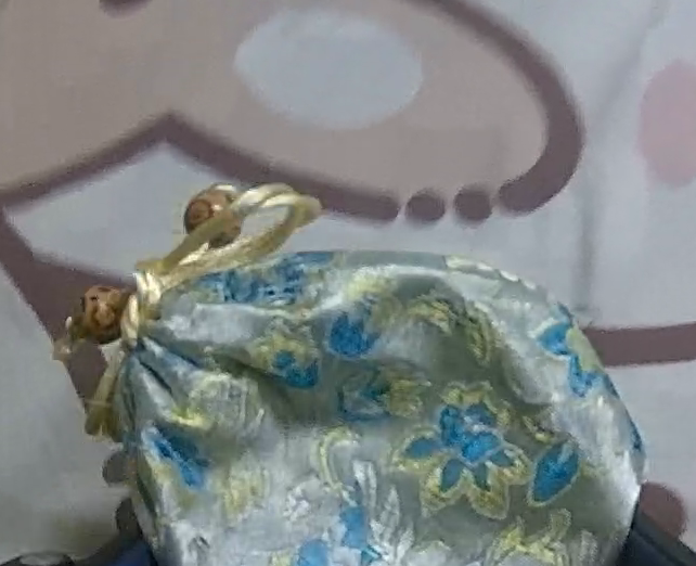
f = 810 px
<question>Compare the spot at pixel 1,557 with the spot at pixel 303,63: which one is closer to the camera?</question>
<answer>the spot at pixel 1,557</answer>
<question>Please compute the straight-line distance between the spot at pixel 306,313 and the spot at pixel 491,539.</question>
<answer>4.8 centimeters</answer>
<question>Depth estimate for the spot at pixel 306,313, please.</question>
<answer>12.5 centimeters</answer>
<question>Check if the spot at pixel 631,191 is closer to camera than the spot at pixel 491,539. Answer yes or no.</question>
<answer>no</answer>
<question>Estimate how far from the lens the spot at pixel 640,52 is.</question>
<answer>25.1 centimeters</answer>
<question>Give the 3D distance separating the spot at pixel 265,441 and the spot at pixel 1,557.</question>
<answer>12.5 centimeters</answer>
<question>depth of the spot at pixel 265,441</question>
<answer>12.9 centimeters</answer>
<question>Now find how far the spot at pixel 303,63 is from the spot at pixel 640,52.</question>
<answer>11.2 centimeters</answer>
